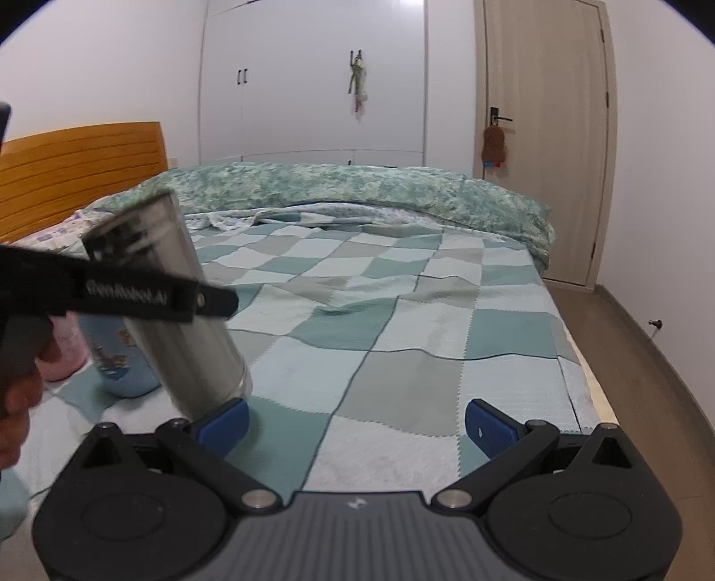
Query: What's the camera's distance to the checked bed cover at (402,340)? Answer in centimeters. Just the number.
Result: 35.6
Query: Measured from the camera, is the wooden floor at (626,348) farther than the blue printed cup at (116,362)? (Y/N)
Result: Y.
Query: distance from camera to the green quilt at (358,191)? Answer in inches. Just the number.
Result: 34.0
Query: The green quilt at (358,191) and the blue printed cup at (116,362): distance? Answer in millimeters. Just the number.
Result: 772
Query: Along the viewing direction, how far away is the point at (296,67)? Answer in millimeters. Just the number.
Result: 1723
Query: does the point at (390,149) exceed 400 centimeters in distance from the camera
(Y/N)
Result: N.
